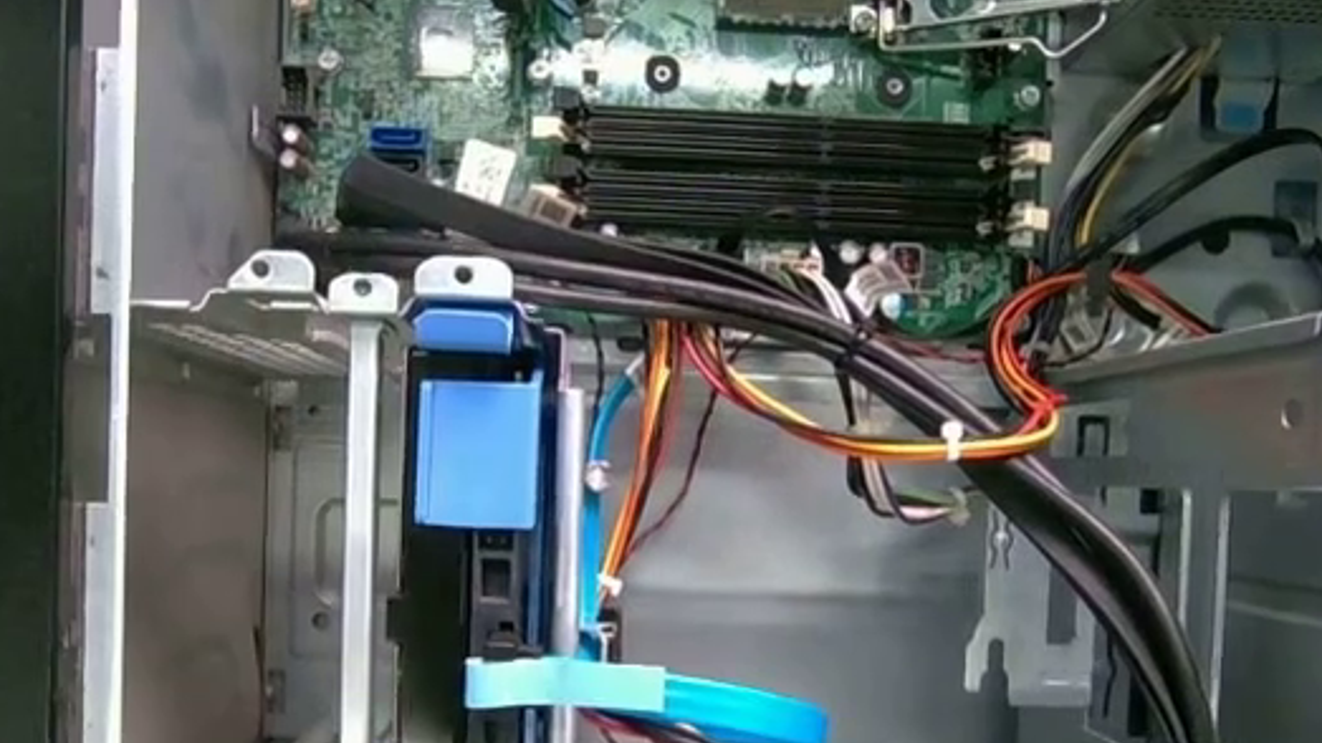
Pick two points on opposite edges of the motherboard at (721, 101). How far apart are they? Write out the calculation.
True size ≈ 24.2 cm
Endpoints: (284, 85), (1045, 114)
Size in the image = √((1045 - 284)² + (114 - 85)²) = 762 px
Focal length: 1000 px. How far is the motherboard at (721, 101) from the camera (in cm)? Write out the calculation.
Distance = focal length × true size / size in the image = 1000 × 24.2 / 762 = 31.8 cm
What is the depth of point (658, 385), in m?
0.263
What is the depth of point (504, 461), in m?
0.180
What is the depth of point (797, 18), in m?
0.316
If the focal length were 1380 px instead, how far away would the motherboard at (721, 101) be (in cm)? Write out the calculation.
Distance = focal length × true size / size in the image = 1380 × 24.2 / 762 = 43.8 cm
